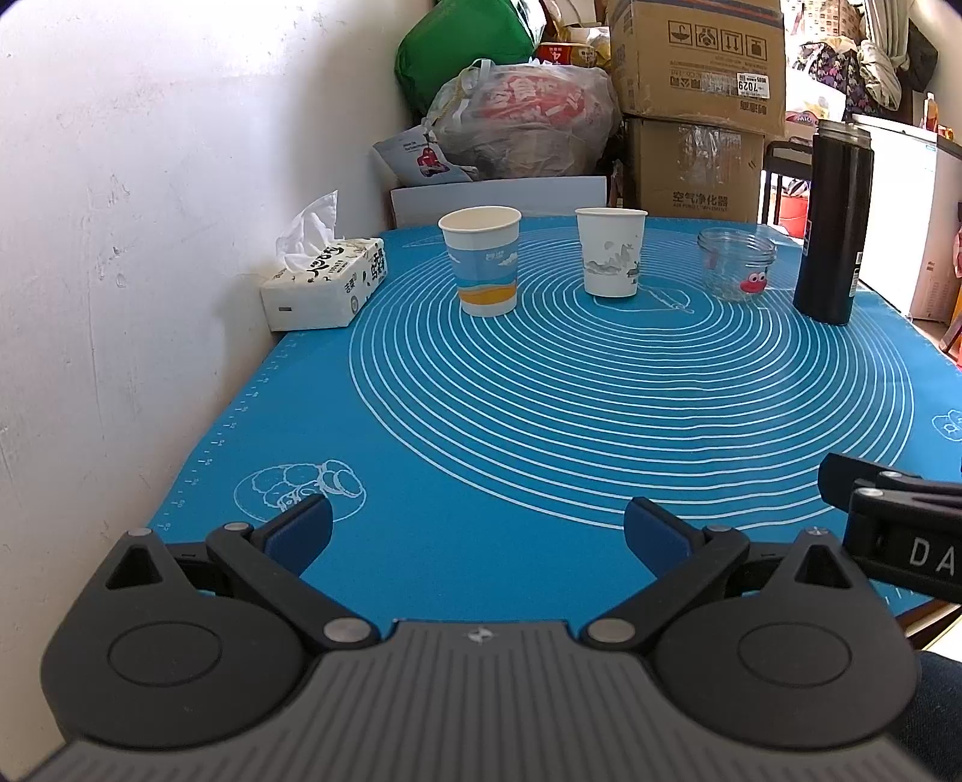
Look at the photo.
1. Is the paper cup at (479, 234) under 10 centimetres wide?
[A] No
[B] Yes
[B]
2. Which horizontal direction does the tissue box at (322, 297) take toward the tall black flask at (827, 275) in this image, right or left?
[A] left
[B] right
[B]
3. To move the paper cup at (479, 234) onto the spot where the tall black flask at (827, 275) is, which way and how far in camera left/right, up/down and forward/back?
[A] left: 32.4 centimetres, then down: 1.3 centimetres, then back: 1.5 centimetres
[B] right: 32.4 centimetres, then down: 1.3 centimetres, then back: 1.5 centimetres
[B]
